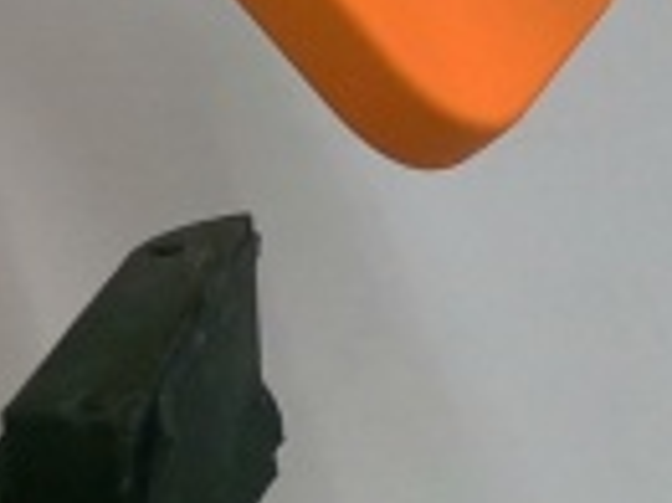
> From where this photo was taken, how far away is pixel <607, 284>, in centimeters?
33.8 cm or so.
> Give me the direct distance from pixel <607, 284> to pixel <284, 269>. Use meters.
About 0.124 m, straight-line.
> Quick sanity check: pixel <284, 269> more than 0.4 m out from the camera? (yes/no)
No.
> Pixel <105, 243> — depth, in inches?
Approximately 9.1 in.
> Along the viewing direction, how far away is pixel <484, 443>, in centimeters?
Depth: 27.2 cm.
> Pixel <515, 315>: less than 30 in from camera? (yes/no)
Yes.
